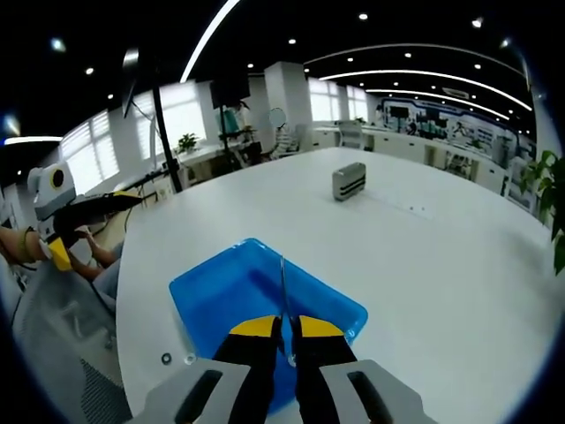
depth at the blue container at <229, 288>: 8.7 in
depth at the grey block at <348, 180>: 15.4 in
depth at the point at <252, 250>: 8.9 in
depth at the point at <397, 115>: 138.9 in
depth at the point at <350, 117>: 208.2 in
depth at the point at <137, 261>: 11.6 in
